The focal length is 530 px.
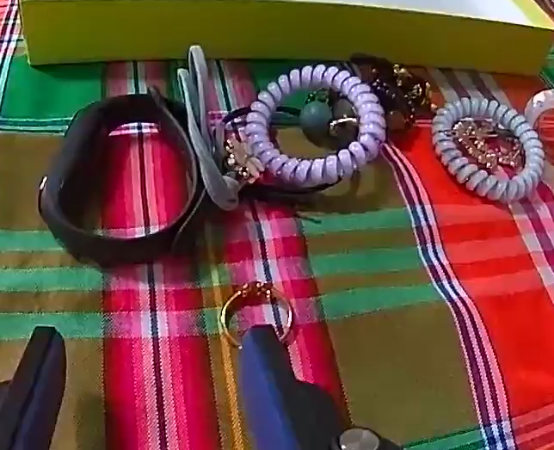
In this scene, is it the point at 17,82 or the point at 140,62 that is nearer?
the point at 17,82

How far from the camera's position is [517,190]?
0.662 feet

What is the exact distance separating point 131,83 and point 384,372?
152 millimetres

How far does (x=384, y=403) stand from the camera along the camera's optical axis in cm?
14.8

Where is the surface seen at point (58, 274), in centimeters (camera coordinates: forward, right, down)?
(15.2, -6.6, 1.6)

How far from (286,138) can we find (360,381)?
0.321 feet

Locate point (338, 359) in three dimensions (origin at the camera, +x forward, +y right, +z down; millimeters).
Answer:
(154, 19, 40)

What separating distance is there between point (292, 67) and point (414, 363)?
143 mm

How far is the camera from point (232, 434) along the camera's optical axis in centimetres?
13.5

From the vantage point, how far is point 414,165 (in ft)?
0.684

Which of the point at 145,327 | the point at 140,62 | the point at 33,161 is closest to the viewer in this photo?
the point at 145,327

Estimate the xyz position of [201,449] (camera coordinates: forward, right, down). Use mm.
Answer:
(130, -17, 59)

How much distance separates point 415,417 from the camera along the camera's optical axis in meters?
0.146

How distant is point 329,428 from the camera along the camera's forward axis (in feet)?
0.285

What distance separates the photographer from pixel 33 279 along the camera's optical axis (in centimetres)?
14.8

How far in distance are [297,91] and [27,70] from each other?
0.387 ft

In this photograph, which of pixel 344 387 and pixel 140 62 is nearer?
pixel 344 387

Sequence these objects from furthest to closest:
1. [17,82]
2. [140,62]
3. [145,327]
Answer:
[140,62] → [17,82] → [145,327]

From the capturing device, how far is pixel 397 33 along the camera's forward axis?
23.8 cm

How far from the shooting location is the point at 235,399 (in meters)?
0.141

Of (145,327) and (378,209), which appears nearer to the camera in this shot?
(145,327)

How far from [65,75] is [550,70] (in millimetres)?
281
